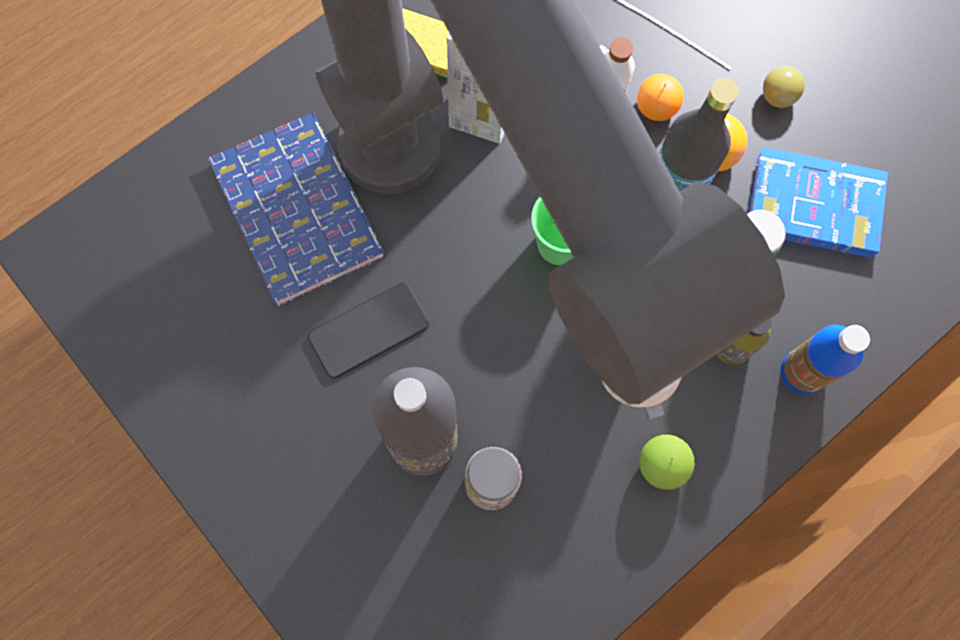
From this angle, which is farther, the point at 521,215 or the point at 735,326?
the point at 521,215

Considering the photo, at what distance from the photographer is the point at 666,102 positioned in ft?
4.253

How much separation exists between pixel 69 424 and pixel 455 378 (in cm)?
105.6

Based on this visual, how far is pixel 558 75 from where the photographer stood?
598mm

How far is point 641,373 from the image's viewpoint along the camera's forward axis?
601 mm

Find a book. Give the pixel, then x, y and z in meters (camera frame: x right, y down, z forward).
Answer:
(296, 208), at (-0.248, -0.151, 1.284)

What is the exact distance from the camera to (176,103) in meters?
2.118

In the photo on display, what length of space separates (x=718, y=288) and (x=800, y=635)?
4.775 ft

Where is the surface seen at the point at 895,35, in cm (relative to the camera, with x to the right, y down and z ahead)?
(61.0, -41.7, 139.1)

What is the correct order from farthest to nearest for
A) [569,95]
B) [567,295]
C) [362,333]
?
[362,333] > [567,295] > [569,95]

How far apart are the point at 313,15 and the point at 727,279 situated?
5.913 feet

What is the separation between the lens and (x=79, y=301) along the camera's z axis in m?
1.263

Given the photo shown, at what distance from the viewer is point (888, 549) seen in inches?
73.86

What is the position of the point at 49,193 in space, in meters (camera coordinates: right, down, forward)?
(-0.933, -0.274, 2.055)

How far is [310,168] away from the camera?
1300mm

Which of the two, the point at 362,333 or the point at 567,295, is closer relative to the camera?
the point at 567,295

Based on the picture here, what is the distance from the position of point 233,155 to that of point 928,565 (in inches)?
59.96

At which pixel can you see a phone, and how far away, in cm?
(368, 330), 124.9 cm

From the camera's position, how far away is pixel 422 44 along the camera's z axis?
4.413 feet
